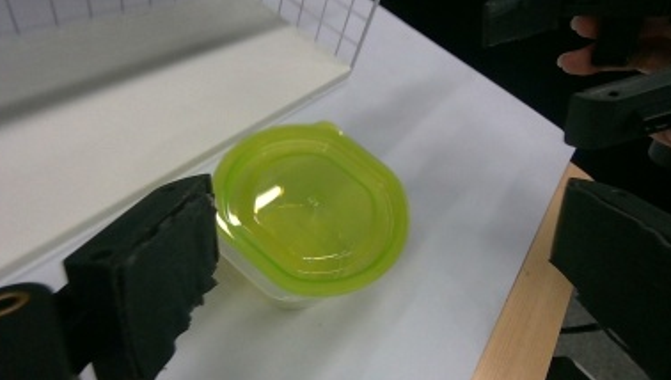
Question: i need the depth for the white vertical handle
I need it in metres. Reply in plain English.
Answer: I can't find the white vertical handle in this picture.

Question: Tell me how far it is between the point at [654, 9] and the point at [570, 166]. I need it in metres. Reply in plain English.
Answer: Roughly 0.304 meters in a straight line.

Question: Do you have the tub in sight? Answer yes or no.
Answer: Yes.

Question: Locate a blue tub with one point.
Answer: No blue tub in view, so I can't say.

Question: depth from camera for the point at [323, 48]
I need it in metres. Reply in plain English.
Answer: Somewhere near 0.379 meters.

